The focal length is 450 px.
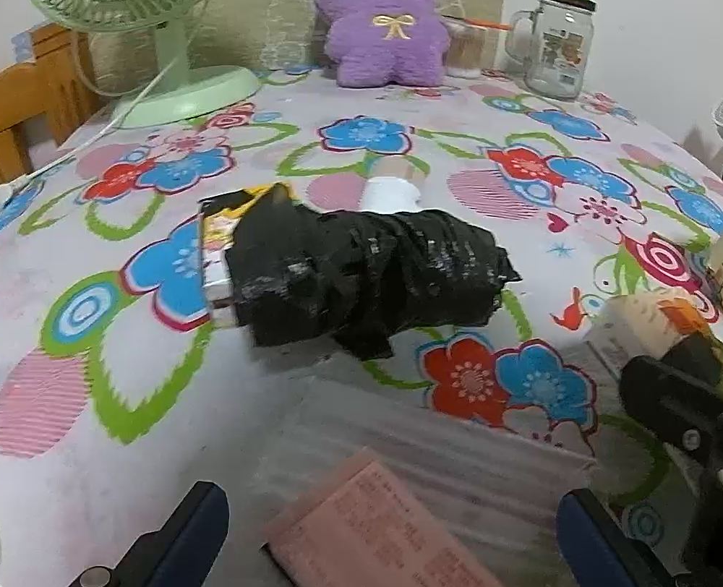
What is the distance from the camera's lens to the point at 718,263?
0.190m

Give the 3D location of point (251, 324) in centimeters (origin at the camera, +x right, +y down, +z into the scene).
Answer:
(-3.3, 0.9, 13.2)

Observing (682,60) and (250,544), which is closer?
(250,544)

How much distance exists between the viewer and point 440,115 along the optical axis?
0.383m

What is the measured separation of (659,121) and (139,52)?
862 mm

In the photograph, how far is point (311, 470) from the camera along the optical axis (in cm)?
13.1

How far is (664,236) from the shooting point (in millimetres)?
245

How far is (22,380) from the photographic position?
0.156 metres

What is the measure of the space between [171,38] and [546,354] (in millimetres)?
466

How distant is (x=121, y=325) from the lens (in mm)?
180

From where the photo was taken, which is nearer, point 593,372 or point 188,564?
point 188,564

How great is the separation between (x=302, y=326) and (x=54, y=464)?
0.109 metres

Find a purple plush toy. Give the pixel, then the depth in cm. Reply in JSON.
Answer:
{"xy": [385, 16], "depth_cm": 41.5}

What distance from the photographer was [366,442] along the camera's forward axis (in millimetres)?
138

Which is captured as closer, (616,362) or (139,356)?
(616,362)

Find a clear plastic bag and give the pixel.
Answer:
(458, 439)

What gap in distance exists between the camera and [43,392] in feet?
0.498

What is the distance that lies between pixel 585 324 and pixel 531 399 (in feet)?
0.177

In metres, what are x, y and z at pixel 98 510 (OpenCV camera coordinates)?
(-0.089, 0.067, 0.116)
